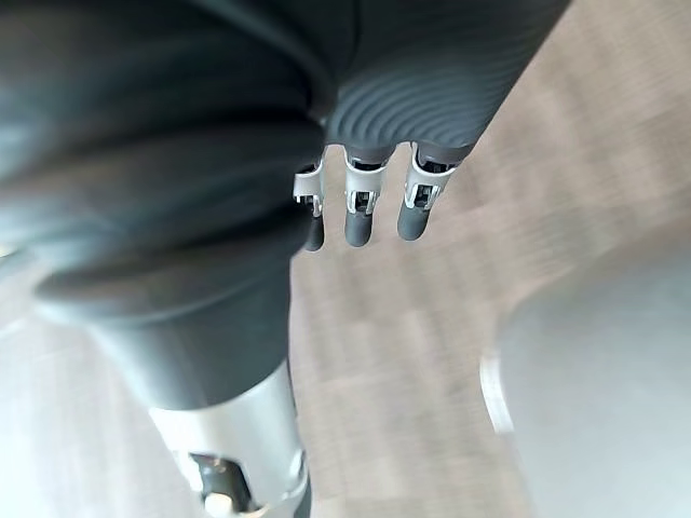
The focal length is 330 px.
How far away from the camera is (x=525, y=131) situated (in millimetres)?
546

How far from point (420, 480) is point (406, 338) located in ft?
0.842

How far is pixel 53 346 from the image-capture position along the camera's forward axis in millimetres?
1101

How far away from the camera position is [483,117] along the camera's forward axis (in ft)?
0.309

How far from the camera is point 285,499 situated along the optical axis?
74 millimetres

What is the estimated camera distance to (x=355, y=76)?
6.5 centimetres

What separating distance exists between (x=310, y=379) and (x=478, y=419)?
0.329 metres

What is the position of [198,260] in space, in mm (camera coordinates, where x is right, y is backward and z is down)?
(-21, -50, -2)

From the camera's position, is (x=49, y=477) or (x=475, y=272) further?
(x=49, y=477)

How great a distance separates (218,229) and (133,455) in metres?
1.158

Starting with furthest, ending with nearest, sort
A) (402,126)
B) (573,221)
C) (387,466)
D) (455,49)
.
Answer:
(387,466) → (573,221) → (402,126) → (455,49)

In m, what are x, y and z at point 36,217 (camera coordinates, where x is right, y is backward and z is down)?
(-0.039, -0.042, -0.007)

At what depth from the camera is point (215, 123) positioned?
1.77 inches

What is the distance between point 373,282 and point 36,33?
2.045 feet

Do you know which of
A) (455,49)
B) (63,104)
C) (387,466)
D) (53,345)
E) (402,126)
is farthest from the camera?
(53,345)

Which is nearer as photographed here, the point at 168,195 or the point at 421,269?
the point at 168,195

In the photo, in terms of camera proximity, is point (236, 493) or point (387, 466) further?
point (387, 466)

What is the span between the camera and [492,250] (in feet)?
1.834

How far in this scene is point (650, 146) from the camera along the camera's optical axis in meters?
0.479

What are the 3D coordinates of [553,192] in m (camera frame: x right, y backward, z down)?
(0.346, -0.526, -0.129)

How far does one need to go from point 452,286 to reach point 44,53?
1.971ft

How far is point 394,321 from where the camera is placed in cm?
62.5
